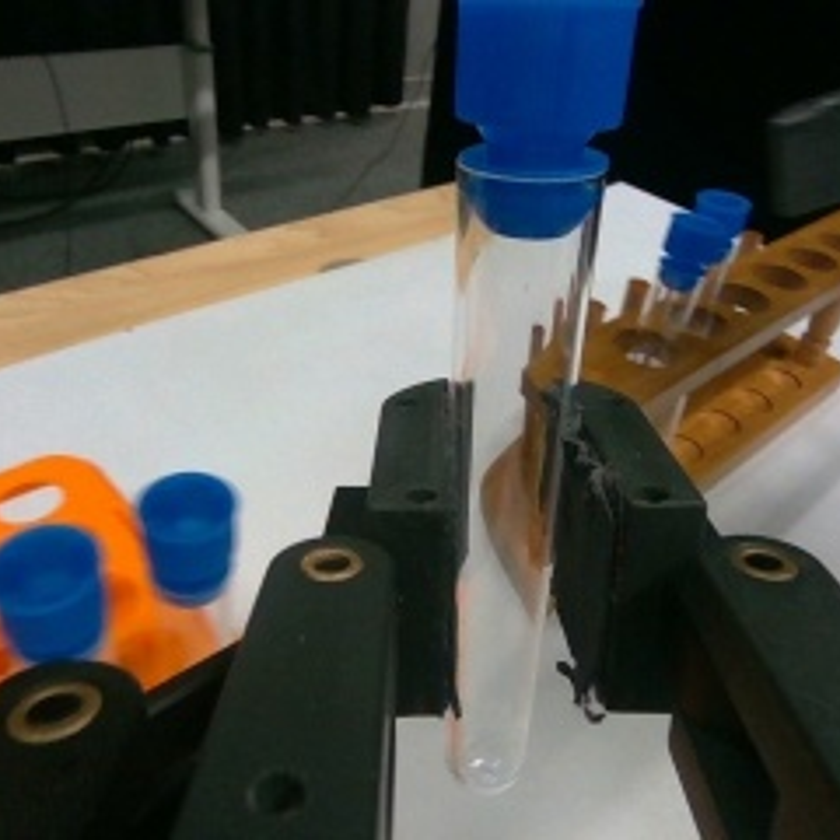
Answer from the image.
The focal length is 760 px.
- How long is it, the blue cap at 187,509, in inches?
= 0.9
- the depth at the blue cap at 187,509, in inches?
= 5.0
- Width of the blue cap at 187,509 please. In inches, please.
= 0.5
